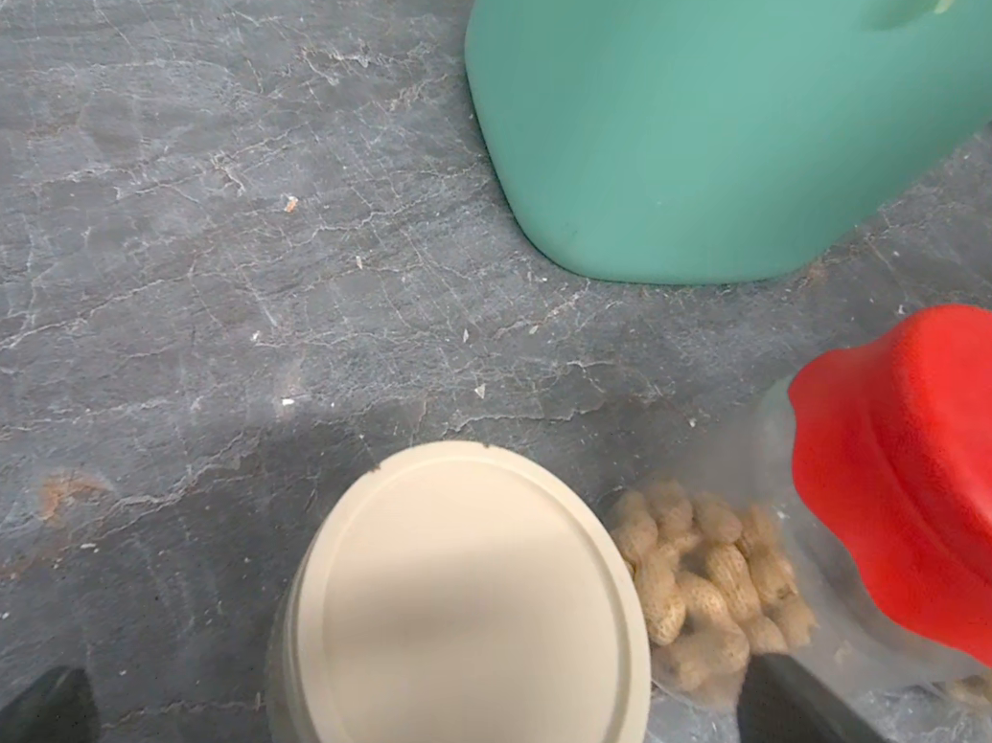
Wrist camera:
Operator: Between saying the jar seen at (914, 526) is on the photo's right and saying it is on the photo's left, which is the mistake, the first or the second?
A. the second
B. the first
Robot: A. the second
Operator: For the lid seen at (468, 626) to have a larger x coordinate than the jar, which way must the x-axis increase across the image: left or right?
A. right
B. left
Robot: B. left
